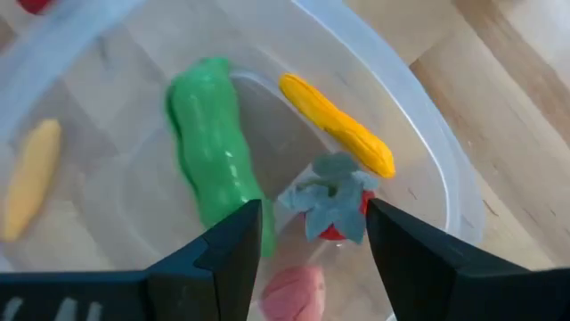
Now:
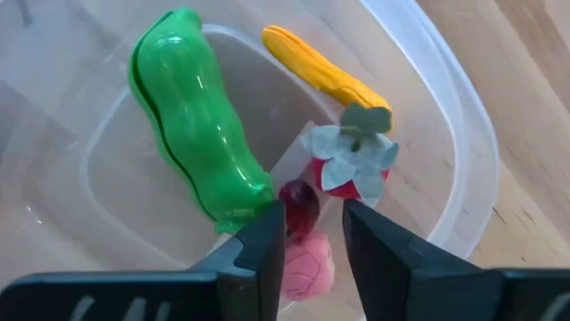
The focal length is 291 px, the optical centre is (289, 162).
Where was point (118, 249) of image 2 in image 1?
[135, 252]
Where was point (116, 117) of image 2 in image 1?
[153, 137]
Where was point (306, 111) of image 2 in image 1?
[314, 149]
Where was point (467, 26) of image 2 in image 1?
[472, 84]
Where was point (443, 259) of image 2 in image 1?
on the gripper
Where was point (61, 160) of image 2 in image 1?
[106, 168]
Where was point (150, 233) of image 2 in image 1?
[163, 242]
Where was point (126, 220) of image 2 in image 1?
[145, 227]
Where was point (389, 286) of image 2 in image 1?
on the gripper
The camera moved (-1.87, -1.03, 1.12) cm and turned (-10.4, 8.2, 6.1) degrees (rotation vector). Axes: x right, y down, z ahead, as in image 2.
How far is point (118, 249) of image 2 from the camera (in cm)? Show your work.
Same point in image 1: (135, 252)
Lens distortion: small
With the camera's turn undone = (135, 252) rotated by (10.4, -8.2, -6.1) degrees = (94, 220)
Disparity in y = 220 - 249 = -29 px
Pixels from centre = 220 - 162 = 58 px
Depth = (focal length · move down - pixels from centre · move ahead) / disparity = (291 · (-1.03) - 58 · 1.12) / (-29) = (-299.73 - 64.96) / (-29) = -364.69 / (-29) = 12.6 cm
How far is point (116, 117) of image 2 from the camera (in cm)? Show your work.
Same point in image 1: (153, 137)
Lens distortion: small
With the camera's turn undone = (153, 137) rotated by (10.4, -8.2, -6.1) degrees = (88, 97)
Disparity in x = 88 - 116 = -28 px
Pixels from centre = 88 - 289 = -201 px
Depth = (focal length · move right - pixels from centre · move ahead) / disparity = (291 · (-1.87) - (-201) · 1.12) / (-28) = (-544.17 - (-225.12)) / (-28) = -319.05 / (-28) = 11.4 cm
